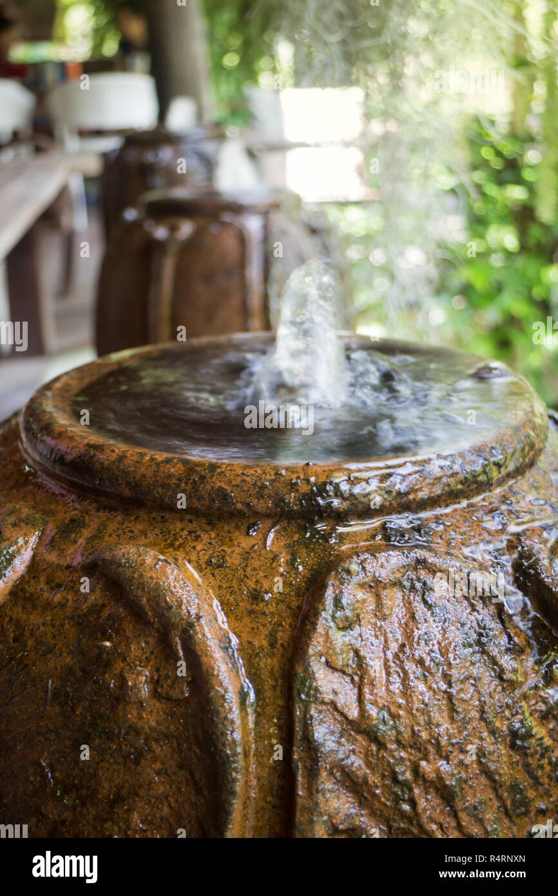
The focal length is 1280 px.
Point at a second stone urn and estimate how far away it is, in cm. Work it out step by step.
Pixel: (199, 266)
Edges: (96, 309), (305, 222)
Size in pixels = √((305 - 96)² + (309 - 222)²) = 226 px
Actual size ≈ 48.6 cm
Distance from the camera = focal length × actual size / size in pixels = 1280 × 48.6 / 226 = 275.3 cm
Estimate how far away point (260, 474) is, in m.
1.53
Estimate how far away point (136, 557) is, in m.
1.52
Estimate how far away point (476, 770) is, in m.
1.50
